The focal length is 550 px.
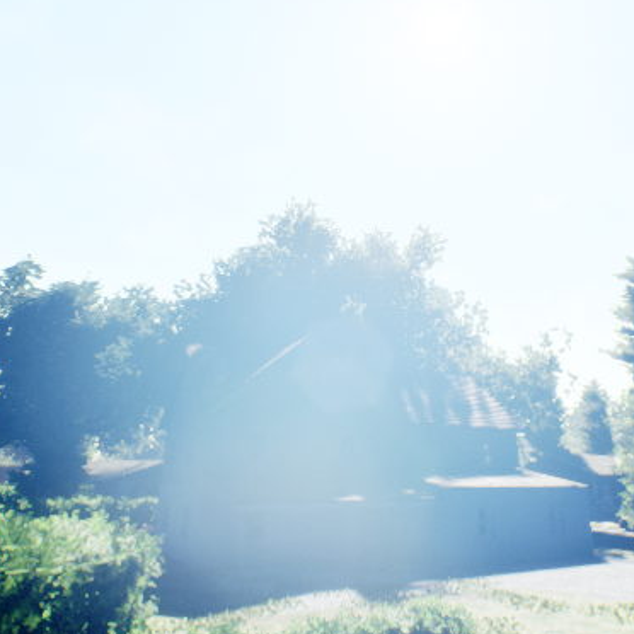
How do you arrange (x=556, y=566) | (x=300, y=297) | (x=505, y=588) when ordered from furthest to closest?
(x=300, y=297), (x=556, y=566), (x=505, y=588)

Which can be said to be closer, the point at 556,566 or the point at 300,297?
the point at 556,566

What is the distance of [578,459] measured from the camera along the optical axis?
199ft

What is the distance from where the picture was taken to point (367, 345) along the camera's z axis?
4112cm

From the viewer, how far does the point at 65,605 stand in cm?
752

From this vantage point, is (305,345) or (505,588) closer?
(505,588)

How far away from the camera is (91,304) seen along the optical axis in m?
67.3

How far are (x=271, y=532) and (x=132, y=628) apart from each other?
805 inches

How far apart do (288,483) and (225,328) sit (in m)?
20.6

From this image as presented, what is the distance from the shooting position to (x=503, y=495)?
90.2 feet

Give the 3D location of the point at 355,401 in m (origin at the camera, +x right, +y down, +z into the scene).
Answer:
(2.27, 4.76, 30.87)

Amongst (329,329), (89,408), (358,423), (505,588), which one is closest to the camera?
(505,588)

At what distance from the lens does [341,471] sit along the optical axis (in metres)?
29.5

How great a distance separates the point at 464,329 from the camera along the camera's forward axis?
73343 millimetres

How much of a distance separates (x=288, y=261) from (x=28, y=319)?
34252mm

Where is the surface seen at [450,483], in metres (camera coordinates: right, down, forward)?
(6.70, 8.25, 26.91)

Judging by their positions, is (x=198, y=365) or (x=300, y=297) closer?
(x=198, y=365)

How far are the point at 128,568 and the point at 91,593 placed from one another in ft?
2.84

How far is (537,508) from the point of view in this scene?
1110 inches

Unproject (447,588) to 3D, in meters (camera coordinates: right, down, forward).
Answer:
(4.83, 9.94, 20.07)

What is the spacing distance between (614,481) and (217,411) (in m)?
51.8

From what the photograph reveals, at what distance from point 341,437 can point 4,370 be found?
169 ft

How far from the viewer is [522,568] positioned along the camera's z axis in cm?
2434
